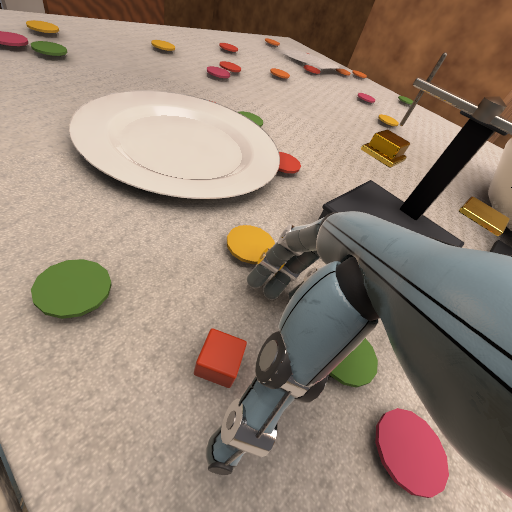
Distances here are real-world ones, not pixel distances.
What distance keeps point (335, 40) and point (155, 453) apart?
2867 mm

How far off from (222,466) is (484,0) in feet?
3.861

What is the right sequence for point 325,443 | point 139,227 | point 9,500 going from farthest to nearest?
1. point 139,227
2. point 325,443
3. point 9,500

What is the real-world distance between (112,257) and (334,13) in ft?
9.168

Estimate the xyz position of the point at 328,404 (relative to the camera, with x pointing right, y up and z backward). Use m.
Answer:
(0.053, -0.108, -0.211)

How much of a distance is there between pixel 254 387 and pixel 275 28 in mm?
3229

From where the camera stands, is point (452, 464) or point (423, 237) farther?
point (452, 464)

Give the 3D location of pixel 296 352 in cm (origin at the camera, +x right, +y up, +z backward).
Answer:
(1.5, -3.7, -11.0)

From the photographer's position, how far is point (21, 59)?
0.445 metres

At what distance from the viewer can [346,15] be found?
2.160 meters

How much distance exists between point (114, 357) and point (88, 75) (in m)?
0.482

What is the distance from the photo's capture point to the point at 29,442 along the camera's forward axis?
0.514 ft

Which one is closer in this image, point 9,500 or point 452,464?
point 9,500

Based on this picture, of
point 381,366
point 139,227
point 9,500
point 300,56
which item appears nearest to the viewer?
point 9,500

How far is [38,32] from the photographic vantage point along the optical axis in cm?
53.0

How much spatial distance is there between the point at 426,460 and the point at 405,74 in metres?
1.122

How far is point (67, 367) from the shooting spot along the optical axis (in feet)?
0.607

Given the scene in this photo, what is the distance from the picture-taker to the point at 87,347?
196 millimetres

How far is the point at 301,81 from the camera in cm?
74.7

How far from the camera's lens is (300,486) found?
0.571 ft

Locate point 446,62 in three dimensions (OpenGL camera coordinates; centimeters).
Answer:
(57.2, 58.1, -86.8)

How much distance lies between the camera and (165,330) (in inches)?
8.55

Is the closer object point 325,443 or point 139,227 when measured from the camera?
point 325,443
